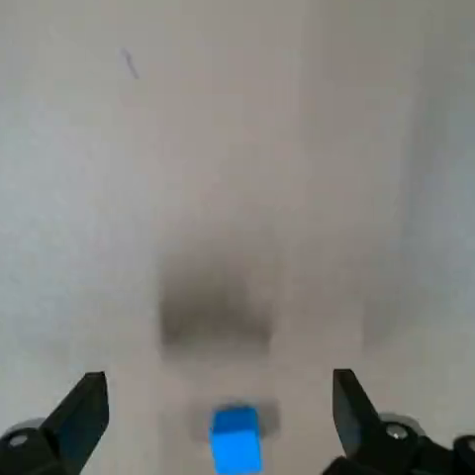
Please report the left/right offset of the small blue cube at [236, 439] from the gripper. I need it in millimetres.
Right: 4 mm.
Along the tool's up/down axis, how far is the small blue cube at [236, 439] from the gripper's pointing line?
[1] up: 39 mm [2] down: 39 mm
2
how far do I still have to push forward to be even with the small blue cube at [236, 439]
I need it in millimetres.
14 mm.
